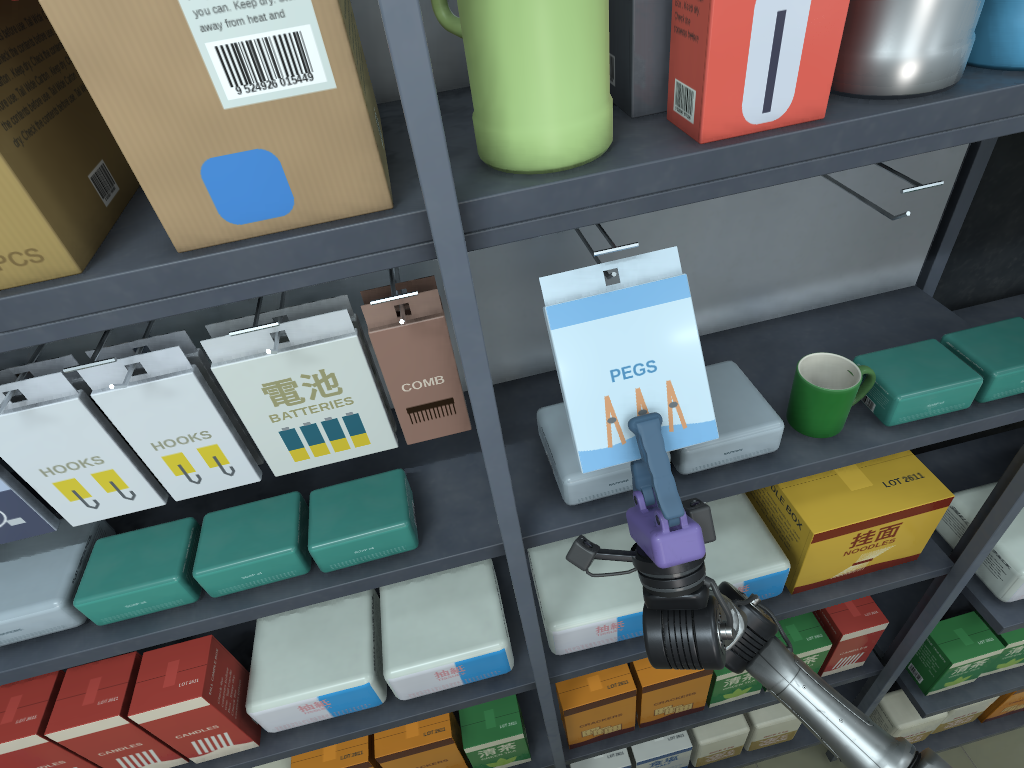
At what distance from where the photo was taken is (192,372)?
55.6cm

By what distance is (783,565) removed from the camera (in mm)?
1061

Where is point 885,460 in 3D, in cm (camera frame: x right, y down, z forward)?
(68.0, 13.9, 108.8)

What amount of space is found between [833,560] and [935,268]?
0.547m

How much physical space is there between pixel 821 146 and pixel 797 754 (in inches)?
78.25

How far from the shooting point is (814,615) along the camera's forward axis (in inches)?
55.05

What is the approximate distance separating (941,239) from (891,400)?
0.399m

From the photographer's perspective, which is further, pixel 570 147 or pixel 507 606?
pixel 507 606

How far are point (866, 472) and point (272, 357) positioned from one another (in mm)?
1019

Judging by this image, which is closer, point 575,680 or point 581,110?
point 581,110

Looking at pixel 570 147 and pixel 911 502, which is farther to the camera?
pixel 911 502

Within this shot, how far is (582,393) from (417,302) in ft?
0.582

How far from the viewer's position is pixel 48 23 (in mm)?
491

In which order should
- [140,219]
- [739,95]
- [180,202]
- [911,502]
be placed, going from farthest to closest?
[911,502] > [140,219] > [739,95] > [180,202]

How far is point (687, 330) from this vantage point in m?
0.553

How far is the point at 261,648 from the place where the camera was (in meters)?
1.060

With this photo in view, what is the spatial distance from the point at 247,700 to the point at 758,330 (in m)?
1.067

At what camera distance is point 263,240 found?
462 millimetres

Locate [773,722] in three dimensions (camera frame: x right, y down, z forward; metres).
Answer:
(0.705, 0.913, 1.613)

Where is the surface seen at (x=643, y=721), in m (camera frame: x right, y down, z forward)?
(0.303, 0.778, 1.378)

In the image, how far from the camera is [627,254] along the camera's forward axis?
0.903 meters

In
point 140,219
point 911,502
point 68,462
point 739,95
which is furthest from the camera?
point 911,502

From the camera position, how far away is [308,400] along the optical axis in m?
0.604
